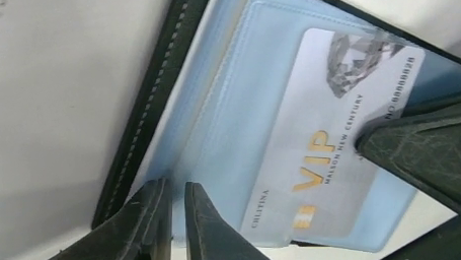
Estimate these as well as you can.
For alignment with the VIP card located at x=332, y=135, what lateral step should the arm take? Roughly is fine. Reply in plain English.

Maybe 6 centimetres to the right.

How far away does the VIP card located at x=332, y=135 sit from the point where this was shot? Roughly is fine. Reply in plain English.

About 17 centimetres from the camera.

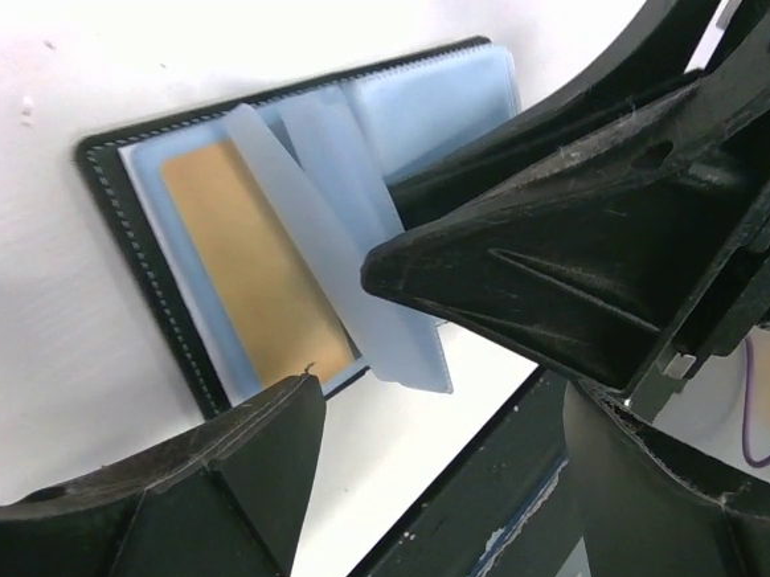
For alignment with the orange-gold credit card located at x=253, y=265, what lateral step should the arm take? Roughly is fine. Reply in plain English.

Maybe 6 centimetres to the left.

How far away does the orange-gold credit card located at x=253, y=265 sit from the point where this was shot? Roughly is fine. Reply in plain English.

About 18 centimetres from the camera.

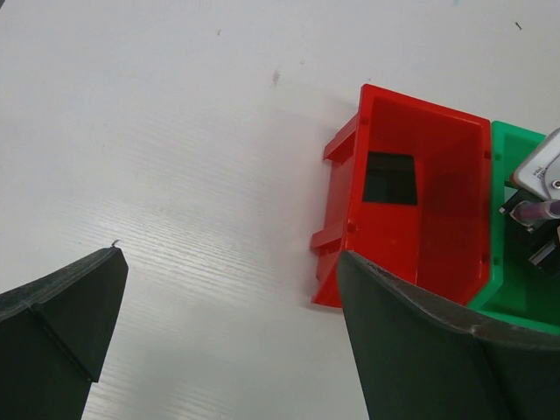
For alignment with the red bin located at x=332, y=237, what lateral step should the arm take? Roughly is fine. Reply in plain English.

Maybe 8 centimetres to the right.

How far away does the black card located at x=390, y=178 sit from the point where this was shot? Roughly is fine. Reply in plain English.

About 37 centimetres from the camera.

